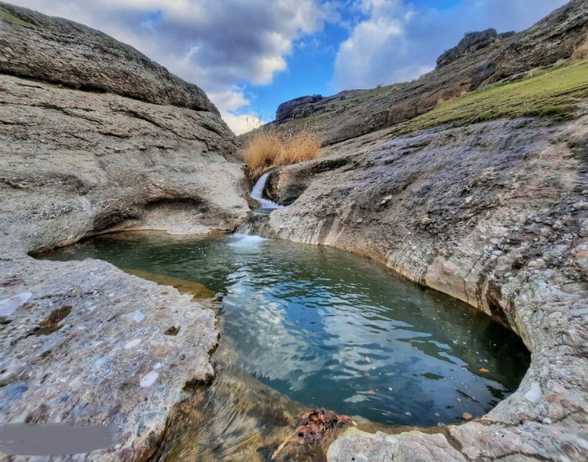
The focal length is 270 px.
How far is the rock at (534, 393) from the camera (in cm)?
155.4
